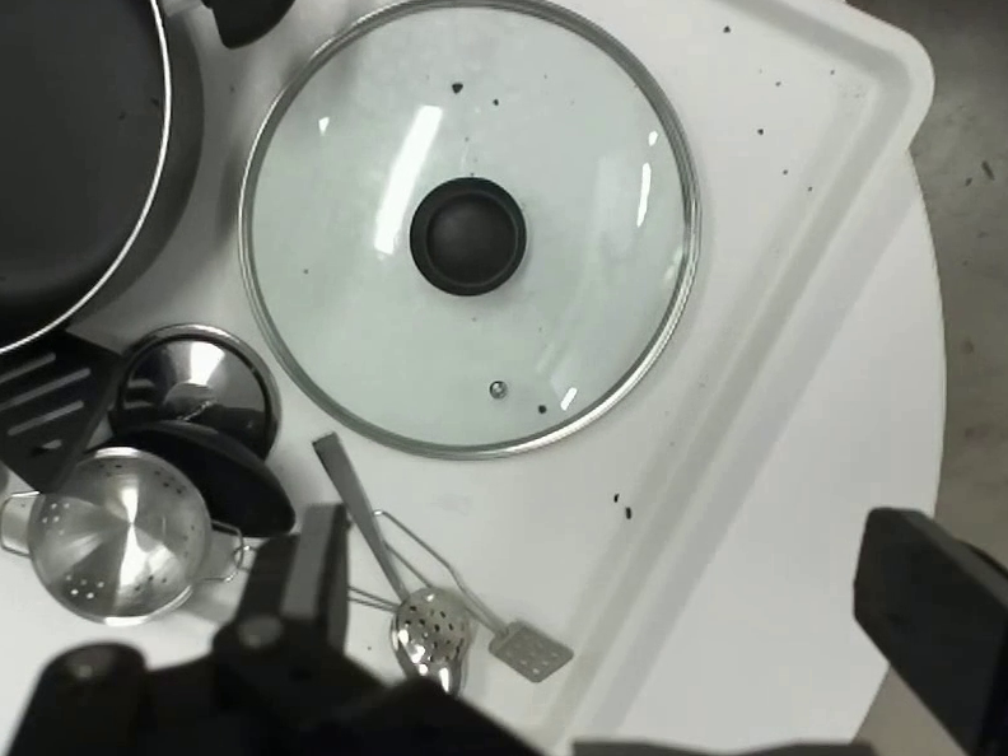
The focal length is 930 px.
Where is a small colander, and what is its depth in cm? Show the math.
Position in the image: (119, 535)
Edge pixels: (41, 581), (200, 495)
Span in pixels = √((200 - 41)² + (581 - 495)²) = 181 px
True span ≈ 10.1 cm
Distance from the camera = focal length · true span / span in pixels = 930 · 10.1 / 181 = 51.9 cm
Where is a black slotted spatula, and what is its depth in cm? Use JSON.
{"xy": [33, 399], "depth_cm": 50.4}
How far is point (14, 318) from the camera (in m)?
0.489
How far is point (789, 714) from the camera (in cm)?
56.9
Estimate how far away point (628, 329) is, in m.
0.512
